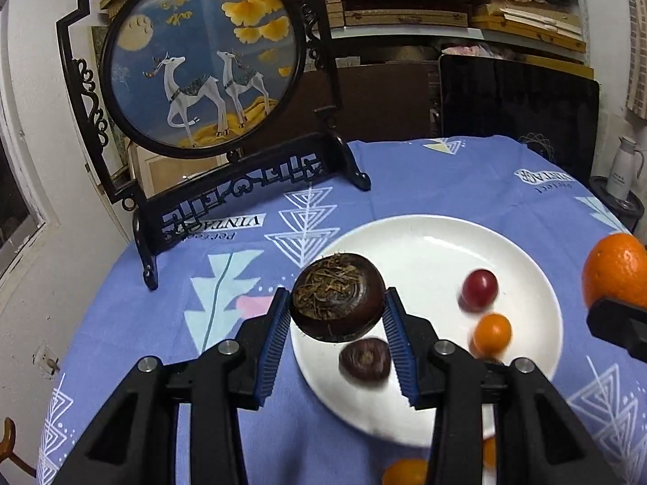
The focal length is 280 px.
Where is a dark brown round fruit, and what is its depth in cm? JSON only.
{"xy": [338, 295], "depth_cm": 10.5}
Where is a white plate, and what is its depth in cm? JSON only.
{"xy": [425, 257], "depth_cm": 30.4}
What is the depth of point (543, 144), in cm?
98.2
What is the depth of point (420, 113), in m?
1.067
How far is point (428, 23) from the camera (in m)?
0.858
